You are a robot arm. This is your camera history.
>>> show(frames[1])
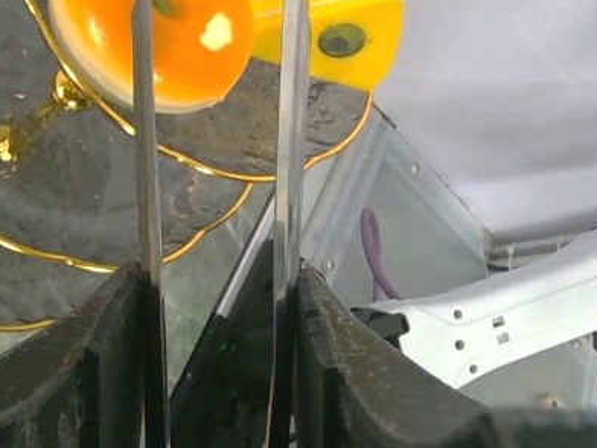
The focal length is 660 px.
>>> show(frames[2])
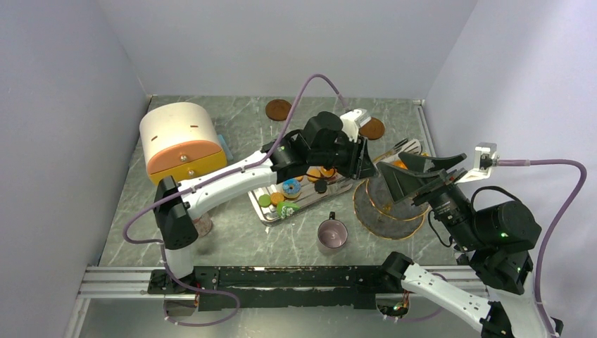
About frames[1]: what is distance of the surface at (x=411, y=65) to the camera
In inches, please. It's roughly 23.4 inches from the lens.
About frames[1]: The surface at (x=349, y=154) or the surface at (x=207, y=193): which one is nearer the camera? The nearer one is the surface at (x=207, y=193).
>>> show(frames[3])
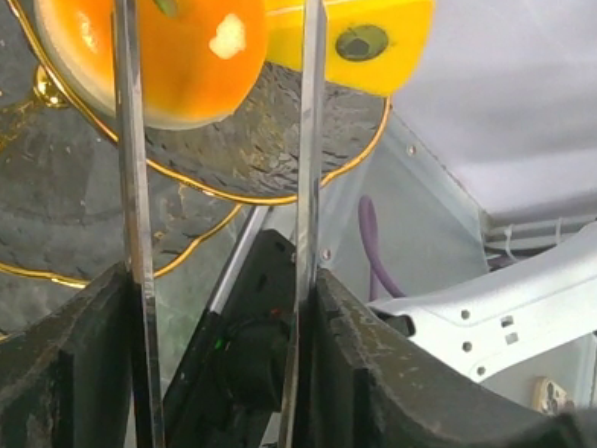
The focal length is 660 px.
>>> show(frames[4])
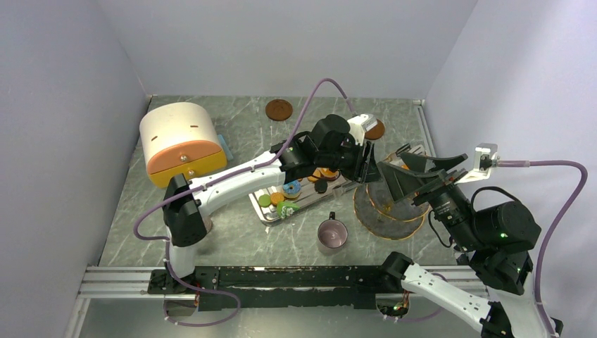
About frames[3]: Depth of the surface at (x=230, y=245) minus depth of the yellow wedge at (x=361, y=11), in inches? 11.5 inches behind.
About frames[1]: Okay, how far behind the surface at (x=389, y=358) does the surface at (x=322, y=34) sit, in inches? Approximately 5.6 inches.
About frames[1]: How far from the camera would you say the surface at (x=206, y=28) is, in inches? Close to 7.9 inches.
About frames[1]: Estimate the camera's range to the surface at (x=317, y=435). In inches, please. 3.9 inches.
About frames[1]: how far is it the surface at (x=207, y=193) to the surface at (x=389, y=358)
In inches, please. It comes to 9.8 inches.
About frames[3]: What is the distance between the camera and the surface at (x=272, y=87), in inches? Looks like 8.0 inches.
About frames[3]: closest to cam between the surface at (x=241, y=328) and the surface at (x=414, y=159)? The surface at (x=241, y=328), it seems.
